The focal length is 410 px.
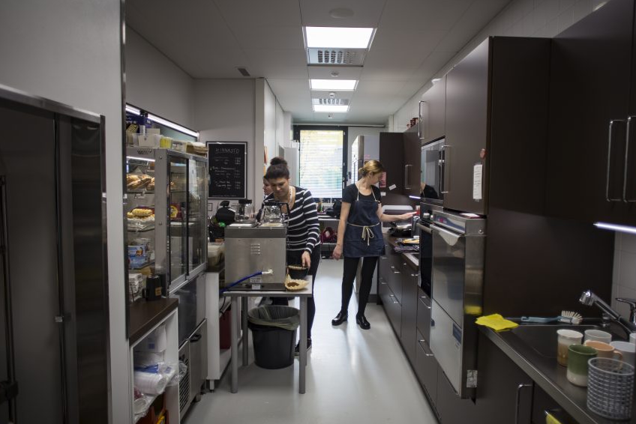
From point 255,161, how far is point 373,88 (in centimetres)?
196

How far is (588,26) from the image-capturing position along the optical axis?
56.6 inches

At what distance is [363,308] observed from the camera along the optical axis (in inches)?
161

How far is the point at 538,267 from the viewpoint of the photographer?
1.75 m

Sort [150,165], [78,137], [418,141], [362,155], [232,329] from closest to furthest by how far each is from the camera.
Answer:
1. [78,137]
2. [150,165]
3. [232,329]
4. [418,141]
5. [362,155]

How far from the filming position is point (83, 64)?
1227 millimetres

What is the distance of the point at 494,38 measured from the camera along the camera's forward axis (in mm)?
1667

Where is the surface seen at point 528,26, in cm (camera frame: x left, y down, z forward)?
(-142, -125, 271)

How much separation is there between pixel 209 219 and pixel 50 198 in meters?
2.50

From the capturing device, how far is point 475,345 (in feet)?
5.92

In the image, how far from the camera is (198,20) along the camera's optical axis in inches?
138

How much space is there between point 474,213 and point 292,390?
5.96 ft

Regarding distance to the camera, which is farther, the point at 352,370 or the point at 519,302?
the point at 352,370

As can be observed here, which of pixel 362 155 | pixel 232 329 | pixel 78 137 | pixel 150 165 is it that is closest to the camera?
pixel 78 137

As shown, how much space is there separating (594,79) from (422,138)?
141cm

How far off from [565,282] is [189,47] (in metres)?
3.95

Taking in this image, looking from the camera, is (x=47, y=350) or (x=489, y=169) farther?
(x=489, y=169)

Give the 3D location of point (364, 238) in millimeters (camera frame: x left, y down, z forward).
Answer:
(-451, 259, 3946)

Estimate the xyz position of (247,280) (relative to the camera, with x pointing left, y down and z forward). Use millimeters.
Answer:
(458, 448, 2681)

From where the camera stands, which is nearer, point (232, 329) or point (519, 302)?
point (519, 302)

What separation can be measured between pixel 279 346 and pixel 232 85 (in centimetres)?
373

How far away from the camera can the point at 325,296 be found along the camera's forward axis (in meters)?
5.14

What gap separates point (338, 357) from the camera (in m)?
3.36
